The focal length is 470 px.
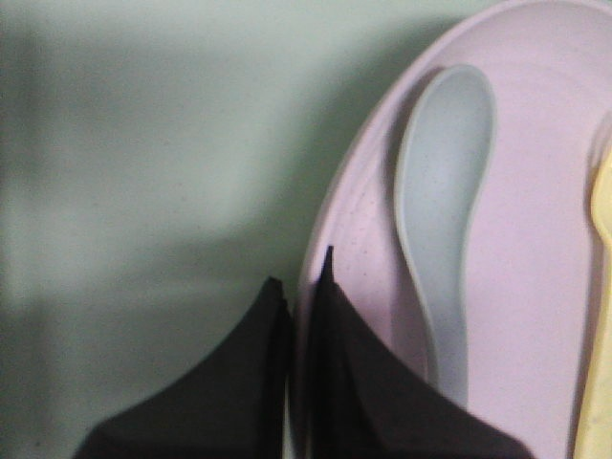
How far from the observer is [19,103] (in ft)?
0.390

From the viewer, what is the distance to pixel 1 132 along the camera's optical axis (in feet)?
0.375

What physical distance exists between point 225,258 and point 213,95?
5.1cm

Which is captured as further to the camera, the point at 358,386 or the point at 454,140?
the point at 454,140

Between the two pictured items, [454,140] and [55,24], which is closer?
[55,24]

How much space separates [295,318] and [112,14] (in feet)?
0.324

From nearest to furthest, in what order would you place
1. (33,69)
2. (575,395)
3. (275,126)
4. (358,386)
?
1. (358,386)
2. (33,69)
3. (275,126)
4. (575,395)

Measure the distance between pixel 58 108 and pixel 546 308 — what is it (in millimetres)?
189

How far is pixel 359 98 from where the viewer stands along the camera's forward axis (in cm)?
17.2

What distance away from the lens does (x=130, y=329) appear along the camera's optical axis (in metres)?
0.128

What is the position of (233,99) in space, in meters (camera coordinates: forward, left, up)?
(0.148, 0.023, 0.034)

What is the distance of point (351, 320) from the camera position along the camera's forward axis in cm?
9.8

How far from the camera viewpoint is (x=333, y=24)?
16.9 cm

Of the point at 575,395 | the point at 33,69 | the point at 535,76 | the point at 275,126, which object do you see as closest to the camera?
the point at 33,69

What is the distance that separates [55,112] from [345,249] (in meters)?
0.089

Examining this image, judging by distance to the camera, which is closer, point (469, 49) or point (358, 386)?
point (358, 386)

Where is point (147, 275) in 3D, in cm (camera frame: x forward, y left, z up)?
(13.1, 4.4, -1.9)

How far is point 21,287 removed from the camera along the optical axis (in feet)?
0.374

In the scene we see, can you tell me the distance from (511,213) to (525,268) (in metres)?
0.023

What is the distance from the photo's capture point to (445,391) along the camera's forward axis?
0.165 meters

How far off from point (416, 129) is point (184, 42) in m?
0.077

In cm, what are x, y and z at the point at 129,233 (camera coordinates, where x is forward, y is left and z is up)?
(13.0, 4.9, -0.7)

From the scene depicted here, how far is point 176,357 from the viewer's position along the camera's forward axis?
133 mm
